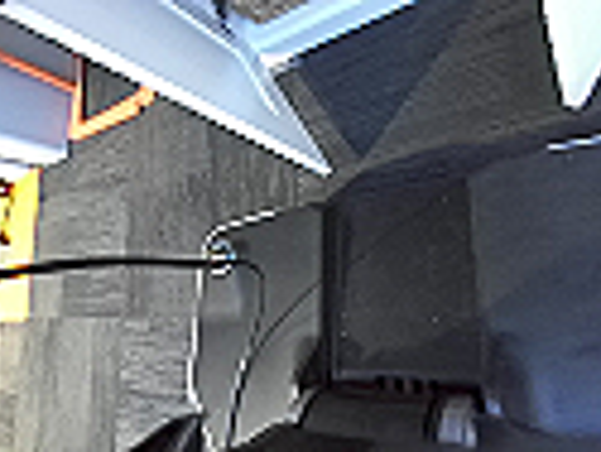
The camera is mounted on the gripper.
Tell me the depth offset from the spot at pixel (502,79) to the grey carpet at pixel (117,180).
About 551 millimetres.
Tell me the depth offset from the spot at pixel (218,358) to the spot at pixel (45,189).
About 942 millimetres.
Tell me the depth offset from the spot at pixel (396,84) to the spot at pixel (40,247).
About 650 millimetres.
